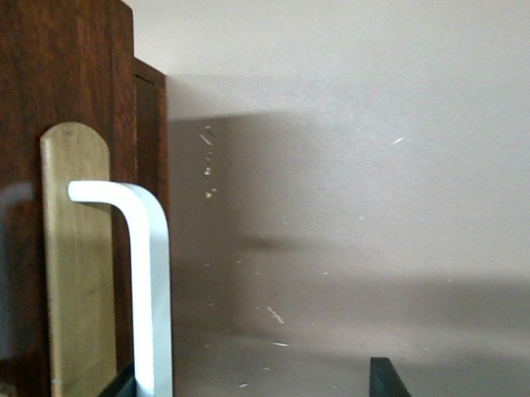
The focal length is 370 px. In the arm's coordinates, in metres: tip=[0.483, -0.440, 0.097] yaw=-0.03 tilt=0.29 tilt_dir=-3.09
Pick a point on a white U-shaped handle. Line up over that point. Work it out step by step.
White U-shaped handle: pixel (138, 204)
Spot straight below the gripper: (314, 301)
Error right in the image: about -0.030 m
Error up in the image: about 0.076 m
Image right, in the arm's axes = (cos(yaw), sin(yaw)) = (cos(-0.03), sin(-0.03)) = (1.000, -0.030)
Image up, in the arm's axes = (-sin(yaw), cos(yaw)) = (0.030, 1.000)
Move = error right * image right + error up * image up = -0.030 * (1.000, -0.030) + 0.076 * (0.030, 1.000) = (-0.028, 0.077) m
Target = tip + move = (0.483, -0.440) + (-0.028, 0.077) = (0.455, -0.363) m
Distance to move = sqrt((-0.028)^2 + 0.077^2) = 0.082 m
Already lined up (within 0.02 m)? 0.082 >= 0.02, so no
